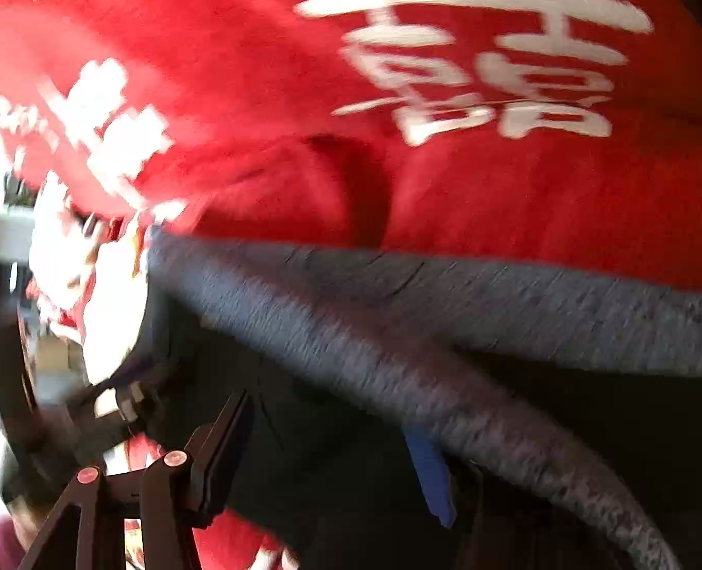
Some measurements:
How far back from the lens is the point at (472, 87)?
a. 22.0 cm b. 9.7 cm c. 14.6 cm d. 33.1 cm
c.
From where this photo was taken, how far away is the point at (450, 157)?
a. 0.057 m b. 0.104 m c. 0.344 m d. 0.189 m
d.
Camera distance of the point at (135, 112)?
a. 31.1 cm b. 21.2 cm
b.
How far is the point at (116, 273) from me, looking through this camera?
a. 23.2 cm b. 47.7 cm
b.
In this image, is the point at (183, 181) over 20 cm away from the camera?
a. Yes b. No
a.
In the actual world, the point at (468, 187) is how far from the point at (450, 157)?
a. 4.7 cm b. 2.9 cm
b.
